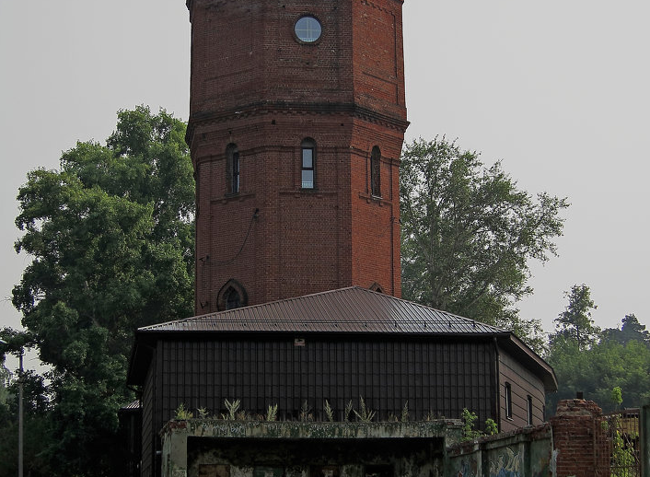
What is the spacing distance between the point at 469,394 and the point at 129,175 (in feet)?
88.3

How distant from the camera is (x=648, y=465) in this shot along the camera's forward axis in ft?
43.0

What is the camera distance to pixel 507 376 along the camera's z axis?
28174 millimetres

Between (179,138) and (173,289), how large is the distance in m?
9.63

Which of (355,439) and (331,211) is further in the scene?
(331,211)

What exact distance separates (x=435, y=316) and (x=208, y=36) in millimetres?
12457

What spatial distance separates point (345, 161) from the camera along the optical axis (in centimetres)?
3252

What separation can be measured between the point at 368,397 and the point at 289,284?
6.46 meters

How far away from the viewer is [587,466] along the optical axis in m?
15.4

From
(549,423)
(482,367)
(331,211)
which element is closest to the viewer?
(549,423)

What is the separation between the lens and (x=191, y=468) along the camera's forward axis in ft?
76.2

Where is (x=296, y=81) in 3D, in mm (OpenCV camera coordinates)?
(-839, -4694, 32783)

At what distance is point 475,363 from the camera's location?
26.2 metres

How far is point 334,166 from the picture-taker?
107ft

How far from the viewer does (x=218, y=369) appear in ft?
84.3

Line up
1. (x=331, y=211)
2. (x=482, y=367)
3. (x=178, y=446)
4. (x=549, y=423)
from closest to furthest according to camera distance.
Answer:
(x=549, y=423), (x=178, y=446), (x=482, y=367), (x=331, y=211)

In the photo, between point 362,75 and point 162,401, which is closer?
point 162,401

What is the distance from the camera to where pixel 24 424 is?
50180 millimetres

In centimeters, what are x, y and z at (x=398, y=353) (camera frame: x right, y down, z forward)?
(174, 272, 2614)

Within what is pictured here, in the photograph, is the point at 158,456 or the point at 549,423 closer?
the point at 549,423

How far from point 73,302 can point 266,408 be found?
2117 cm

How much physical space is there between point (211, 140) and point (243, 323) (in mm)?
9216

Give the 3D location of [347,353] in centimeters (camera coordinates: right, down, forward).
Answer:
(54, 271, 2609)
